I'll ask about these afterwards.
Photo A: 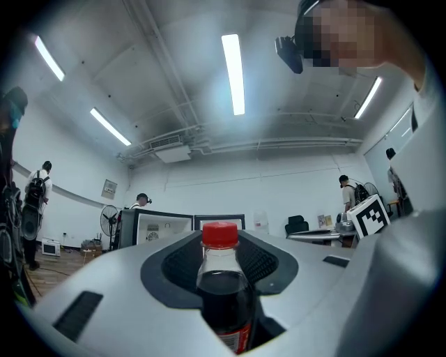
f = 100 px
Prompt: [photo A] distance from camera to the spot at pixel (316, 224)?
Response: 6.1 feet.

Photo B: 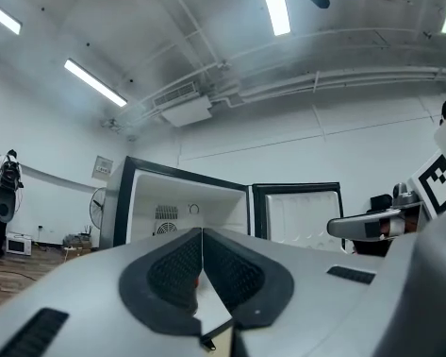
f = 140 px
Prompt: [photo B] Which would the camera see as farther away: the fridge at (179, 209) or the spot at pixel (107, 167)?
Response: The spot at pixel (107, 167).

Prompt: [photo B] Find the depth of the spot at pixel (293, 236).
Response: 1.6 feet.

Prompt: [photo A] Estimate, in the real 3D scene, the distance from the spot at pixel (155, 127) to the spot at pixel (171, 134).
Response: 1.8 feet.

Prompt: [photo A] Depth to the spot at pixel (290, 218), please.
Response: 6.4 feet.

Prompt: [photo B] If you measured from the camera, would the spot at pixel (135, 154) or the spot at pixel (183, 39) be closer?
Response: The spot at pixel (183, 39).

